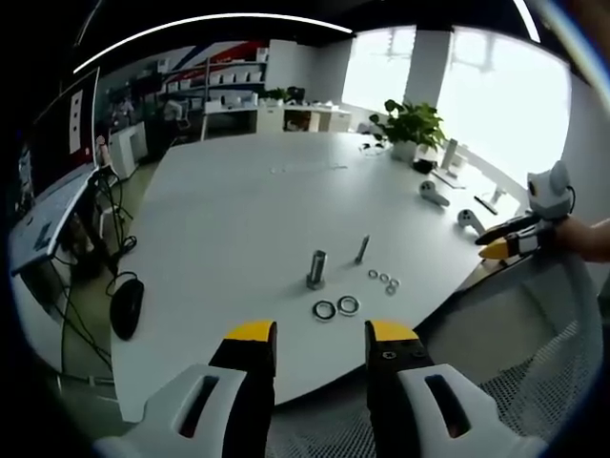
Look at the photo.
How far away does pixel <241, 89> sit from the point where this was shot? 3.56 m
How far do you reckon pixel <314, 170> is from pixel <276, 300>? 0.50 m
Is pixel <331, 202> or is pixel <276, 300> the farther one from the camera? Pixel <331, 202>
